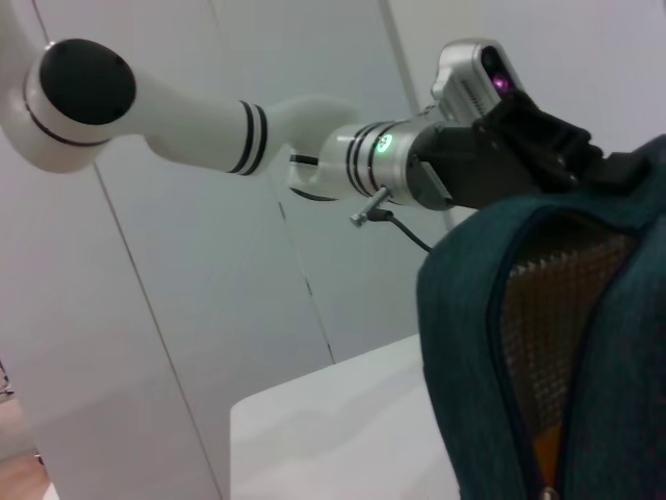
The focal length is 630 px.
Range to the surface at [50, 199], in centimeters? 138.2 cm
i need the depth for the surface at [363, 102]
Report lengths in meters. 1.434 m
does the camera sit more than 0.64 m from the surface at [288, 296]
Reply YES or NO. YES
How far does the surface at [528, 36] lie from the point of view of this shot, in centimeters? 90.7 cm
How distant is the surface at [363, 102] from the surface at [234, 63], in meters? 0.300 m
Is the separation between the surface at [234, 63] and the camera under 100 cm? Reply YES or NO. NO
